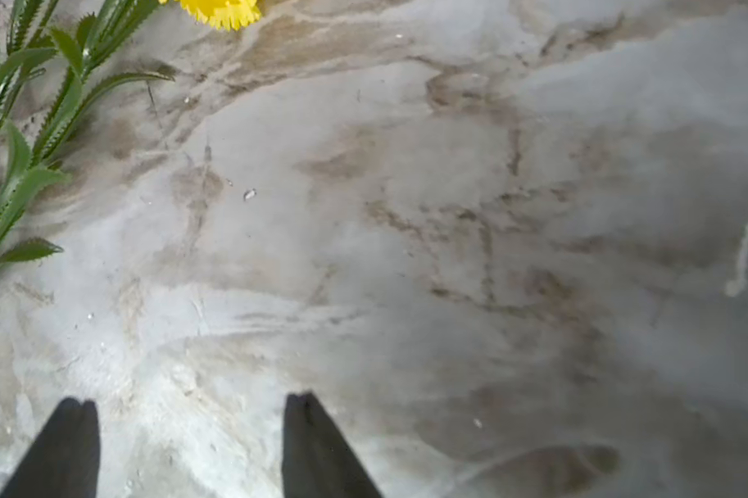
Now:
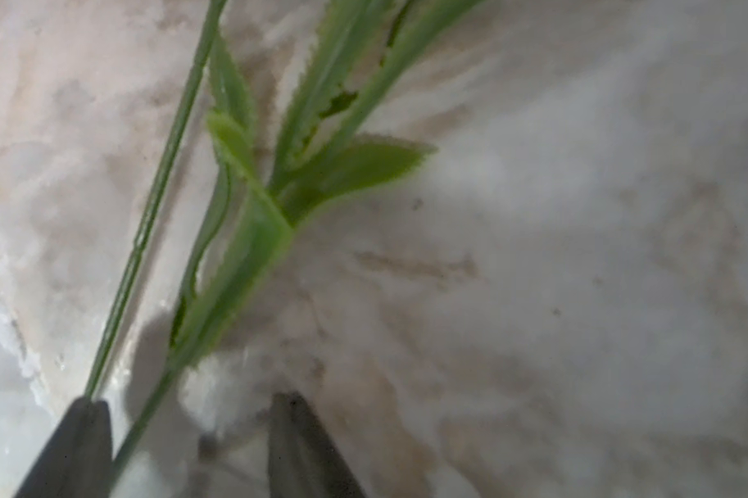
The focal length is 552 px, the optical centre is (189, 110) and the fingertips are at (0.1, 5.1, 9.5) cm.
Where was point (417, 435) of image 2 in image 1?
[17, 376]
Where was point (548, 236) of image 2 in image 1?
[81, 289]
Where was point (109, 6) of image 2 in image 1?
out of view
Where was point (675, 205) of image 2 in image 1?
[125, 285]
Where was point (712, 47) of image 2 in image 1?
[150, 216]
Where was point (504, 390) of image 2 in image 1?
[51, 360]
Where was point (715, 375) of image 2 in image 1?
[122, 369]
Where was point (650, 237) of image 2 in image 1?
[114, 298]
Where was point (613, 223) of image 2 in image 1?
[103, 288]
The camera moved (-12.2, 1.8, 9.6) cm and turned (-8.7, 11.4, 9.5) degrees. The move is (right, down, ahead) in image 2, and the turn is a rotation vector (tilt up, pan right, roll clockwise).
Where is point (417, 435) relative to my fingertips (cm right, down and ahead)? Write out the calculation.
Match in image 1: (17, 376)
Lens distortion: small
Corrected for the turn = (17, 376) rotated by (8.7, -11.4, -9.5) degrees = (-55, 328)
Disparity in x = -55 - 417 = -472 px
Pixels from centre = -55 - 189 = -244 px
Depth = (focal length · move right - pixels from centre · move ahead) / disparity = (552 · (-12.2) - (-244) · 9.6) / (-472) = (-6734.4 - (-2342.4)) / (-472) = -4392 / (-472) = 9.3 cm
Right of the camera ≈ 3.9 cm
Down from the camera ≈ 5.1 cm
From the fingertips = (right, down, depth) - fingertips = (3.9, 5.1, 9.3) - (0.1, 5.1, 9.5) = (3.8, 0.0, -0.2) cm
Would the fingertips close on that exact spot? maybe
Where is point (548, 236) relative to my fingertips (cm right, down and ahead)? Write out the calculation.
Match in image 1: (81, 289)
Lens distortion: small
Corrected for the turn = (81, 289) rotated by (8.7, -11.4, -9.5) degrees = (-7, 232)
Disparity in x = -7 - 548 = -555 px
Pixels from centre = -7 - 189 = -196 px
Depth = (focal length · move right - pixels from centre · move ahead) / disparity = (552 · (-12.2) - (-196) · 9.6) / (-555) = (-6734.4 - (-1881.6)) / (-555) = -4852.8 / (-555) = 8.7 cm
Right of the camera = (x - centre x) · depth / focal length = (548 - 189) · 8.7 / 552 = 5.7 cm
Down from the camera = (y - centre y) · depth / focal length = (236 - 110) · 8.7 / 552 = 2.0 cm
From the fingertips = (right, down, depth) - fingertips = (5.7, 2.0, 8.7) - (0.1, 5.1, 9.5) = (5.6, -3.1, -0.8) cm
Would the fingertips close on that exact spot? no
